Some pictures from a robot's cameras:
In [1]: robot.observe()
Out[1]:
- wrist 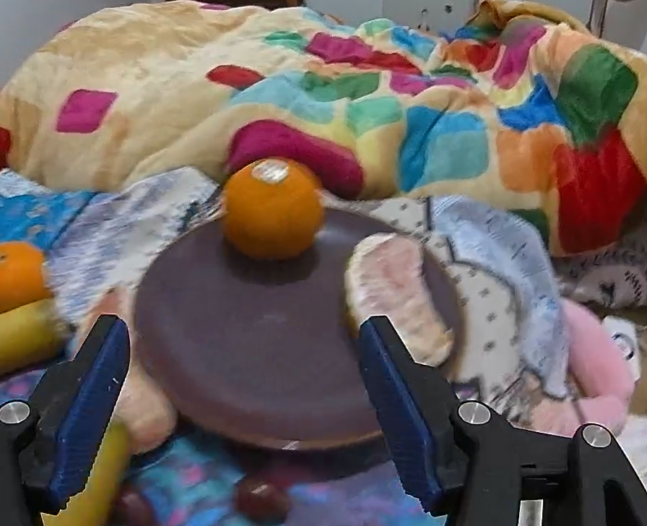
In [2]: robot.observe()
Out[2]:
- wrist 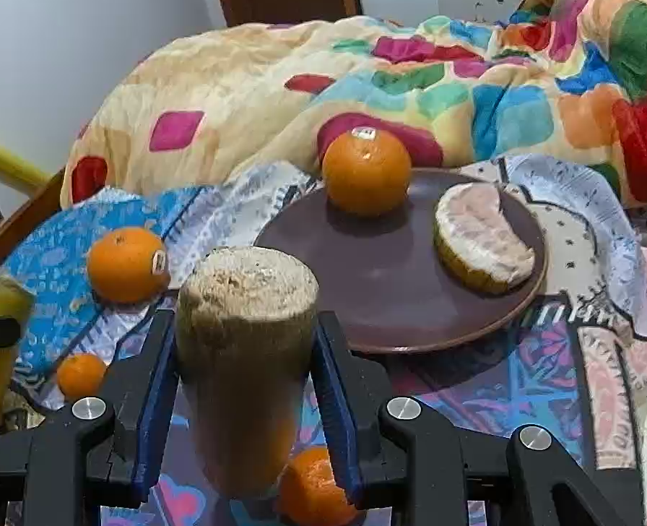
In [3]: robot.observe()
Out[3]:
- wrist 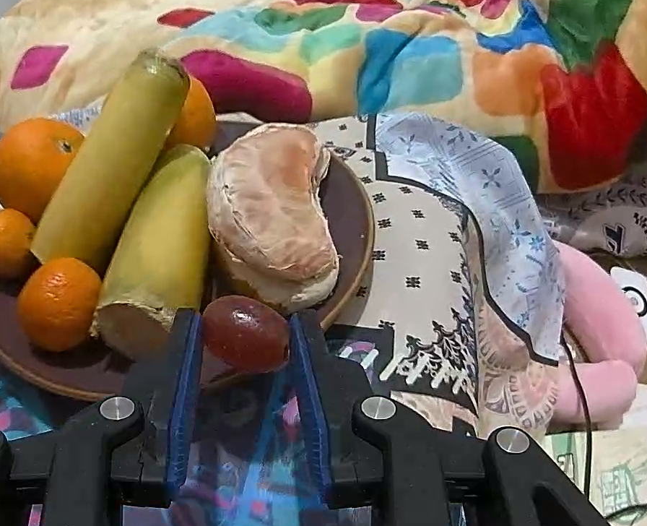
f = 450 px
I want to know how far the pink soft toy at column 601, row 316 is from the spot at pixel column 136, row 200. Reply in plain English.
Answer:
Around 40.3 centimetres.
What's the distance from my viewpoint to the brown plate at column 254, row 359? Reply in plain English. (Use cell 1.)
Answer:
Approximately 24.3 centimetres.
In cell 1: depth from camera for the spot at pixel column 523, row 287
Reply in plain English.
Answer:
Estimated at 40.9 centimetres.
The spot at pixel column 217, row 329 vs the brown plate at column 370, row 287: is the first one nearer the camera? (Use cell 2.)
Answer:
yep
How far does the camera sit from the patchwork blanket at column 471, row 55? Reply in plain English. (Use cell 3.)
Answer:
45.5 centimetres from the camera.
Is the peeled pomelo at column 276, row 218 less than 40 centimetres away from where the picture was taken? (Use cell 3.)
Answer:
yep
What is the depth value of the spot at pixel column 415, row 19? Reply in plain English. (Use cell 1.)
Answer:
Around 148.8 centimetres.
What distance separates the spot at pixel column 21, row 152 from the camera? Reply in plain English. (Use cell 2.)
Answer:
I'd say 125.1 centimetres.
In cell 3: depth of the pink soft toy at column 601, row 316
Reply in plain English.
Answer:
Depth: 36.6 centimetres.
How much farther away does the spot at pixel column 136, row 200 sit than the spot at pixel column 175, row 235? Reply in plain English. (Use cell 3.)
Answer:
2.5 centimetres more distance.
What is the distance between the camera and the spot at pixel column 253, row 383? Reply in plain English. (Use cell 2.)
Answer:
Around 10.0 centimetres.
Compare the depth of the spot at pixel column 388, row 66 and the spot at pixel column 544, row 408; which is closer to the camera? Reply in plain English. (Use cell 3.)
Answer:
Going with the spot at pixel column 544, row 408.
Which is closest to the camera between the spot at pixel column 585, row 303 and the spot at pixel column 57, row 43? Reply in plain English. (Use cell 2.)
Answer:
The spot at pixel column 585, row 303 is closer to the camera.
